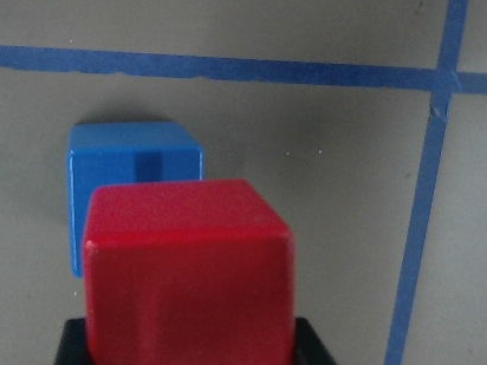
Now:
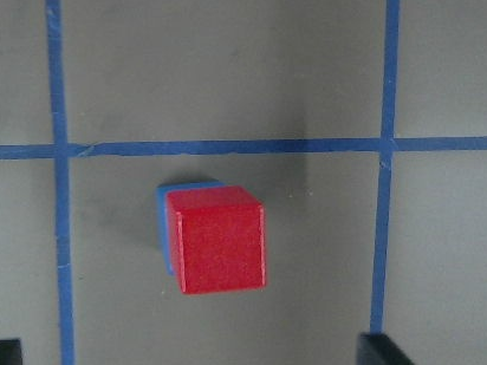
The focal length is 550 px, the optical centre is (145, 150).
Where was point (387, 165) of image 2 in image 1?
[441, 114]
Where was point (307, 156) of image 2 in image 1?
[321, 91]
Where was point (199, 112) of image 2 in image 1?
[149, 4]
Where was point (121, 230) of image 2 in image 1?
[10, 194]
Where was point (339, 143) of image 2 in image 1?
[372, 74]
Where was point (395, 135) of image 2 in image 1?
[459, 66]
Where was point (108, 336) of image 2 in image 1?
out of view
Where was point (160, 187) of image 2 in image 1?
[76, 126]
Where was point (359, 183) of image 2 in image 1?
[396, 141]
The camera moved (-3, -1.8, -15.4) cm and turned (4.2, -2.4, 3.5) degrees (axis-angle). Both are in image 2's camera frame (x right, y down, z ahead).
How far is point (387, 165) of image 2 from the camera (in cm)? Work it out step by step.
Same point in image 1: (441, 114)
Lens distortion: small
With the camera's turn undone = (441, 114) rotated by (-4.2, 2.4, -3.5) degrees = (469, 135)
Parallax in x = 469 - 387 = 82 px
Pixels from centre = 469 - 145 = 324 px
Depth = (focal length * move right - pixels from centre * move ahead) / parallax = (550 * (-3) - 324 * (-15.4)) / 82 = (-1650 - (-4989.6)) / 82 = 3339.6 / 82 = 40.7 cm
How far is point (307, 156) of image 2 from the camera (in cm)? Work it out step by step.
Same point in image 1: (321, 91)
Lens distortion: small
With the camera's turn undone = (321, 91) rotated by (-4.2, 2.4, -3.5) degrees = (343, 120)
Parallax in x = 343 - 307 = 36 px
Pixels from centre = 343 - 145 = 198 px
Depth = (focal length * move right - pixels from centre * move ahead) / parallax = (550 * (-3) - 198 * (-15.4)) / 36 = (-1650 - (-3049.2)) / 36 = 1399.2 / 36 = 38.9 cm
